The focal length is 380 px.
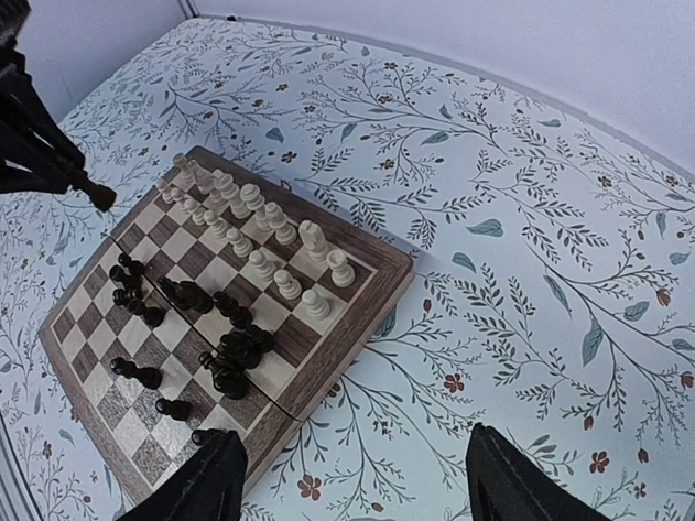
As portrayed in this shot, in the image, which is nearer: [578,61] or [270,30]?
[578,61]

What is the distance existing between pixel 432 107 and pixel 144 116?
1.439 feet

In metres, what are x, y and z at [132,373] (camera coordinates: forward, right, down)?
(0.239, -0.159, 0.084)

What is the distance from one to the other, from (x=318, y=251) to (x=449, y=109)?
234 mm

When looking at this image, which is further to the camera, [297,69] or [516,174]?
[297,69]

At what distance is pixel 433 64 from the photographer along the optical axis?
0.431 metres

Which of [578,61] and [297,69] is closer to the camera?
[578,61]

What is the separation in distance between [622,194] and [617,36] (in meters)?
0.167

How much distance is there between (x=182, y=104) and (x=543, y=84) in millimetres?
503

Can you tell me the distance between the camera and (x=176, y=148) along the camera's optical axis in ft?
1.451

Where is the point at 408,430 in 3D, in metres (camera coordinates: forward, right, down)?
(0.240, 0.042, 0.117)

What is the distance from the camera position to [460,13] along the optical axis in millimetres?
379

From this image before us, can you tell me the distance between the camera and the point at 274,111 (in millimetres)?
435

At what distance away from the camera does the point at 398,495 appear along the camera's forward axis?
218 millimetres

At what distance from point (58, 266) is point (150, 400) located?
274 mm

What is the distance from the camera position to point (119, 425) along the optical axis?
24.8 centimetres

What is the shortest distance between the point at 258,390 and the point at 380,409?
8.7 centimetres

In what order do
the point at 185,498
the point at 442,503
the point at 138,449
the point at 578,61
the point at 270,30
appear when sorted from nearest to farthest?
1. the point at 185,498
2. the point at 442,503
3. the point at 138,449
4. the point at 578,61
5. the point at 270,30

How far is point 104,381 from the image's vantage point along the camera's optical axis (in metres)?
0.270

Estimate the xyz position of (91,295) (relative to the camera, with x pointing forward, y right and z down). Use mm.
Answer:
(317, -257, 36)

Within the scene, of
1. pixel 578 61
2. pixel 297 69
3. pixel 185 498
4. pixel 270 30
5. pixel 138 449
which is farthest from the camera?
pixel 270 30

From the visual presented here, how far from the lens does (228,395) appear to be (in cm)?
23.9

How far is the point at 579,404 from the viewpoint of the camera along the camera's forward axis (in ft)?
0.726
